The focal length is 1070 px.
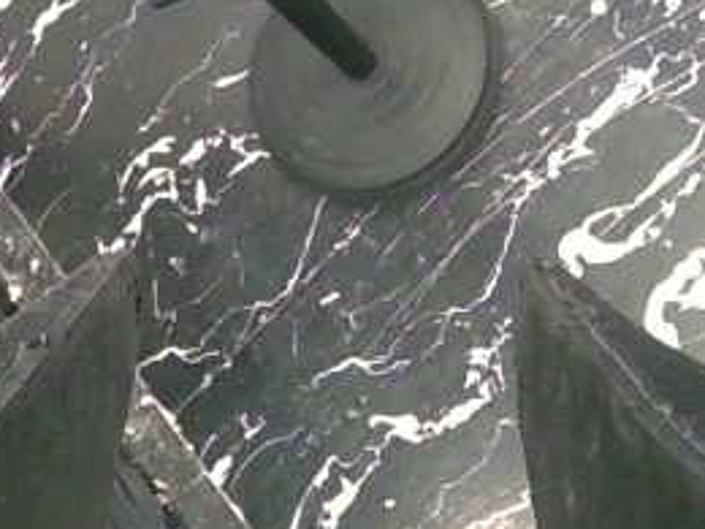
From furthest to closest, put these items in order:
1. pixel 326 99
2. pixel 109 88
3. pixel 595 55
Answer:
pixel 109 88, pixel 326 99, pixel 595 55

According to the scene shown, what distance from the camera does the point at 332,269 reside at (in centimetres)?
46.2

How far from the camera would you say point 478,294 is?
436 mm

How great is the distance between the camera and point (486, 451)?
1.394 ft

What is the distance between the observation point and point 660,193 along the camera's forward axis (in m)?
0.415

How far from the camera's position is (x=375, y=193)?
0.454 m

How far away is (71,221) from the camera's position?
51.7 centimetres

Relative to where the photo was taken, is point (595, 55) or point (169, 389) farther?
point (169, 389)

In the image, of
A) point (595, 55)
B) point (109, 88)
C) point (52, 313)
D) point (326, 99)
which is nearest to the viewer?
point (52, 313)

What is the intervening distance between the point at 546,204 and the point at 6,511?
0.358 metres

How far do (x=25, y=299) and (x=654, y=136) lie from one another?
0.308 m

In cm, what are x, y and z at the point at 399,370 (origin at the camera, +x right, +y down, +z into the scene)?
(1.9, 4.2, 44.3)

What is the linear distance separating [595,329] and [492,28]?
35.6 cm

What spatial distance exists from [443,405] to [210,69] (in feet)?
0.636

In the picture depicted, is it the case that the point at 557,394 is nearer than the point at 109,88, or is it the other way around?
the point at 557,394

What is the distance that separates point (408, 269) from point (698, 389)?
1.154 ft

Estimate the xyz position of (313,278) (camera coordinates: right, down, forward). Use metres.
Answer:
(-0.017, 0.005, 0.465)

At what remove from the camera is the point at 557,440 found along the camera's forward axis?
12.2 centimetres

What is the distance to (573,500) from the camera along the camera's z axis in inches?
4.49

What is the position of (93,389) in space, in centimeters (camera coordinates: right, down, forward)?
(-3.0, 1.4, 12.3)

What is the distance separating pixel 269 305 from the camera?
470mm

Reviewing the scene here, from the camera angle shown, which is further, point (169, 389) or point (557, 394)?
point (169, 389)

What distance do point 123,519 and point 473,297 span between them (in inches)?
7.35
